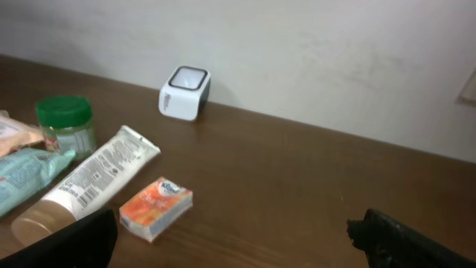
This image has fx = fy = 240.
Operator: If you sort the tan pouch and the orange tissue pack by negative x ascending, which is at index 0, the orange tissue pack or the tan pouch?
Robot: the orange tissue pack
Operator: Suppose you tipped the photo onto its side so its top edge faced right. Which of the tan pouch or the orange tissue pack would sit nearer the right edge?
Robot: the tan pouch
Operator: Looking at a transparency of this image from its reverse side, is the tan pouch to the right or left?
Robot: right
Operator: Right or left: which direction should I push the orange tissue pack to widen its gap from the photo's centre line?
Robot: left
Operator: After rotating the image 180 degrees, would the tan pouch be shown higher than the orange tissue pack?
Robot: no
